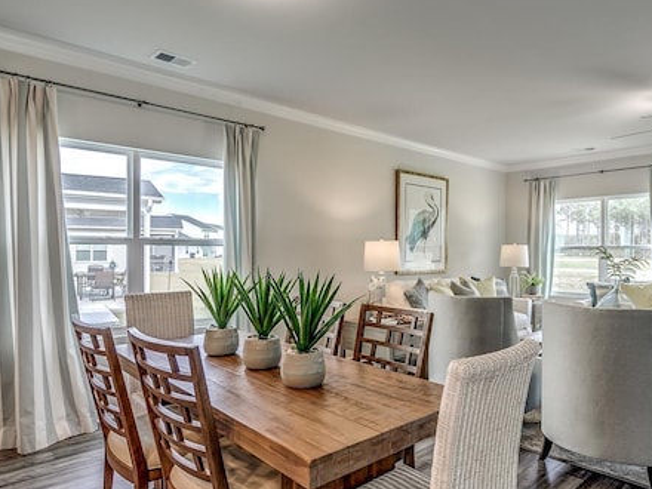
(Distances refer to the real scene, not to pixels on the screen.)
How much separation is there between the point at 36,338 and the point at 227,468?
2.08 metres

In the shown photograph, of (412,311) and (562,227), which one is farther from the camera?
(562,227)

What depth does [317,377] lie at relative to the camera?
1.82 m

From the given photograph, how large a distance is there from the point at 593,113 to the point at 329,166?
269 cm

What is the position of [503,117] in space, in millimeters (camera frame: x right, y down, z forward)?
(1834, -1306, 4700)

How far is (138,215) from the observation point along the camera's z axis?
3.82 metres

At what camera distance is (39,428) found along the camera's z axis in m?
3.05

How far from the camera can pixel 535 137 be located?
5.45 metres

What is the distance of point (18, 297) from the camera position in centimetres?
307

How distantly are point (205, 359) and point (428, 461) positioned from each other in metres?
1.47

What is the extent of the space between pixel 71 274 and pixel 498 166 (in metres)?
6.11

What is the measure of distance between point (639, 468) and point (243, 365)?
2.40 m

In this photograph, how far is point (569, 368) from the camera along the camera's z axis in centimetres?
244

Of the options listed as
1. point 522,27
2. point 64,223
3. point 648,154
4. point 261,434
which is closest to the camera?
point 261,434

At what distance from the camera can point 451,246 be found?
651cm

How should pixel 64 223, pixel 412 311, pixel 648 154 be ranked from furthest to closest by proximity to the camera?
pixel 648 154, pixel 64 223, pixel 412 311

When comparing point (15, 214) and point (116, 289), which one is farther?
point (116, 289)

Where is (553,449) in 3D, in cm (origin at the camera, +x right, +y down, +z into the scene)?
(147, 132, 288)

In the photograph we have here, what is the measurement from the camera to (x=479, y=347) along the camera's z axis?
11.0ft

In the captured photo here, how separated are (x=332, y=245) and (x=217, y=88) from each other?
194cm

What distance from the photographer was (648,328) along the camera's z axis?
86.4 inches

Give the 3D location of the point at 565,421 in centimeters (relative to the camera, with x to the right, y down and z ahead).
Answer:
(134, 99, 250)

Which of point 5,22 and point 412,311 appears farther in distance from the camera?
point 5,22
